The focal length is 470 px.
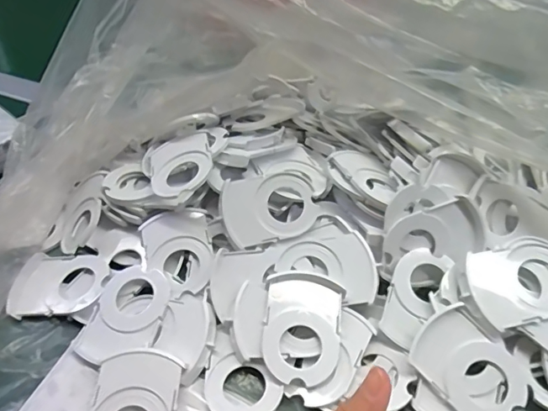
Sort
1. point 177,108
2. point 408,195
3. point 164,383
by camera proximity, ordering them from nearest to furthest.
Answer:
point 164,383, point 408,195, point 177,108

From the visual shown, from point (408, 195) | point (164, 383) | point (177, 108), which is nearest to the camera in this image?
point (164, 383)

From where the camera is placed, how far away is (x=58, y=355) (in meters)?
0.34

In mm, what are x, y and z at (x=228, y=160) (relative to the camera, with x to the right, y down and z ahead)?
(-39, -38, 397)

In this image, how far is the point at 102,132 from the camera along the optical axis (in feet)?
1.38

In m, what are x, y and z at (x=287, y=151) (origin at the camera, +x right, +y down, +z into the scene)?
(0.012, -0.048, 0.418)

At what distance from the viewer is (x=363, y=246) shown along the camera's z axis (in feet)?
1.20

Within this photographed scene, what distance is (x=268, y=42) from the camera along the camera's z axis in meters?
0.42

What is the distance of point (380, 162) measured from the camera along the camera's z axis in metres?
0.41

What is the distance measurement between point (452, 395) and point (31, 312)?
0.32m

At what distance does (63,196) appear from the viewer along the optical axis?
427 mm

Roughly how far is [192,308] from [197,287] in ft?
0.06

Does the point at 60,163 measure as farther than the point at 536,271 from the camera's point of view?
Yes

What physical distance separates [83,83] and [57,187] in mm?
93

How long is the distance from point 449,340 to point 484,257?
66 millimetres

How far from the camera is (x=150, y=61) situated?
46.0 centimetres

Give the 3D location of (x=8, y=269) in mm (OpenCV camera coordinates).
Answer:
(-217, 52, 380)

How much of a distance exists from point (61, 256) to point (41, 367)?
0.10 metres

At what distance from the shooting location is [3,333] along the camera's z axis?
0.36 meters

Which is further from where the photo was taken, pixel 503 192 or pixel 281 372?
pixel 503 192

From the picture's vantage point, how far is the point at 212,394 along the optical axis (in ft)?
1.05

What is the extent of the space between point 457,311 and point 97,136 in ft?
1.09

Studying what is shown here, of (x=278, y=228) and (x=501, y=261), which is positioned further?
(x=278, y=228)
